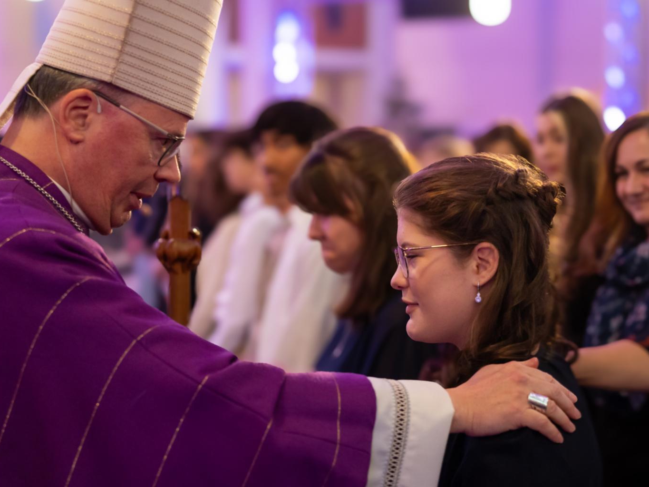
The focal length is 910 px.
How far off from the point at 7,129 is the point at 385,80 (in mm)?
14765

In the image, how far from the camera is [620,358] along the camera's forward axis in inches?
84.8

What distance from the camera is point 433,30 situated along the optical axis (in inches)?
671

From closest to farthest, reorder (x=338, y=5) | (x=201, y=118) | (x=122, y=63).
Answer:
(x=122, y=63) < (x=201, y=118) < (x=338, y=5)

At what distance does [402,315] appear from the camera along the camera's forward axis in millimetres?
2310

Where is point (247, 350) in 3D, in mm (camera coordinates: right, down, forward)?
(-343, 475, 4041)

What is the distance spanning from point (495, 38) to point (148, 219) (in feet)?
42.8

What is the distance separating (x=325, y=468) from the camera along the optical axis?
1479 mm

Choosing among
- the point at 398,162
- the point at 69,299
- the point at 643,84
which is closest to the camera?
the point at 69,299

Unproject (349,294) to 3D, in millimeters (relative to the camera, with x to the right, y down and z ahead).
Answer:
(68, 141, 2512)

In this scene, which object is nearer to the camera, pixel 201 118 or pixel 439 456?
pixel 439 456

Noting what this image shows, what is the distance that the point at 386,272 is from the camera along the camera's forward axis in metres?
2.48

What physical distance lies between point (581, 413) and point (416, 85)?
15709 mm

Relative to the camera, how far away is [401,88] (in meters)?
16.2

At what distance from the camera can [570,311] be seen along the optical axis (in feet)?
9.47

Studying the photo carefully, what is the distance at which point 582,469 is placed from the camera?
5.10ft

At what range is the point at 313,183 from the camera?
257 centimetres

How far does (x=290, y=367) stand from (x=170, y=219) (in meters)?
1.27

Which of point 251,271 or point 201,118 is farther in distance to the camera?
point 201,118

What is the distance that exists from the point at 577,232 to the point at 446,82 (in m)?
14.2

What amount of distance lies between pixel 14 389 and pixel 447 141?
4.90 m

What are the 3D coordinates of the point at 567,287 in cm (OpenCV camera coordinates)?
(76, 14, 287)

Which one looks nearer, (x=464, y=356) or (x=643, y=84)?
(x=464, y=356)
